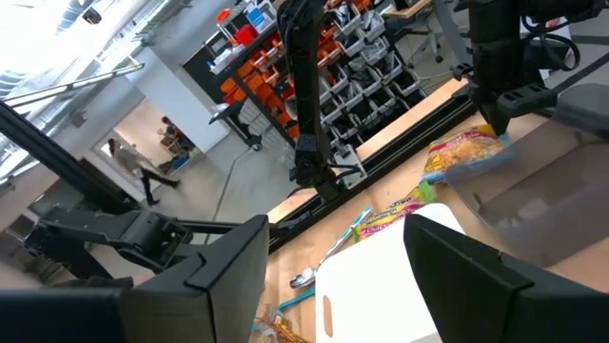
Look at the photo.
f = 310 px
The sideways correction needed to align the end effector with the packet at pixel (474, 144) is 244 mm right.
The gripper's remaining advance to be level with the packet at pixel (474, 144) is 353 mm.
